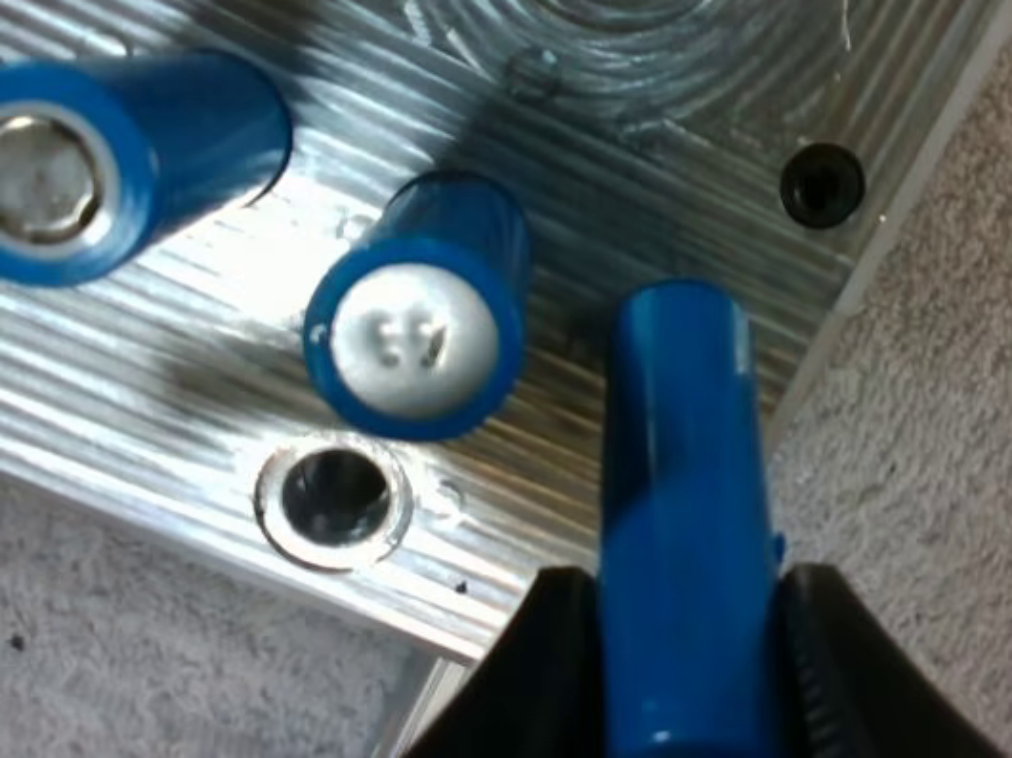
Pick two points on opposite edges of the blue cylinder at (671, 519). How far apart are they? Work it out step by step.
Physical span ≈ 1.6 cm
Edge pixels: (603, 520), (769, 518)
Span in the image = √((769 - 603)² + (520 - 518)²) = 166 px
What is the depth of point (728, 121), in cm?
14.3
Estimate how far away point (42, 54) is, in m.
0.14
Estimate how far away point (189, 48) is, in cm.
13.6
